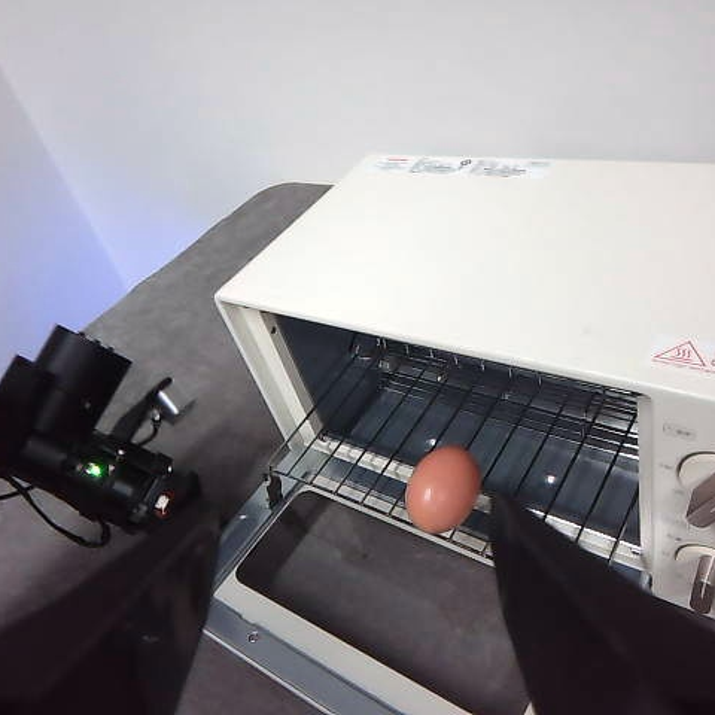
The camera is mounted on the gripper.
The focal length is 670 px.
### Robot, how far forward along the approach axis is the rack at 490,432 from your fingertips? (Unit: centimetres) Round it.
About 38 centimetres.

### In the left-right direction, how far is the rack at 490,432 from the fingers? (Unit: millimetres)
Just about 111 millimetres to the right.

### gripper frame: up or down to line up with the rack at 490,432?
Shift down.

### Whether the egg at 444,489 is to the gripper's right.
yep

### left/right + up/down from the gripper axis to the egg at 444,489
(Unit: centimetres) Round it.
It's 6 centimetres to the right and 17 centimetres down in the gripper's frame.

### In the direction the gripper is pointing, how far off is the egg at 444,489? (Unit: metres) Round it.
The egg at 444,489 is 0.27 metres ahead.

